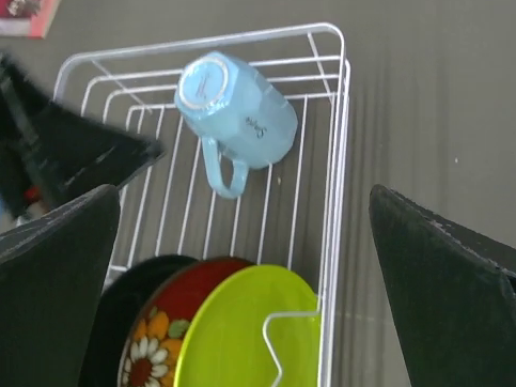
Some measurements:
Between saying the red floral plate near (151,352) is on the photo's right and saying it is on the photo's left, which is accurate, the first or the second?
the second
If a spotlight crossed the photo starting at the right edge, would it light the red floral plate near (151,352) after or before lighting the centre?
after
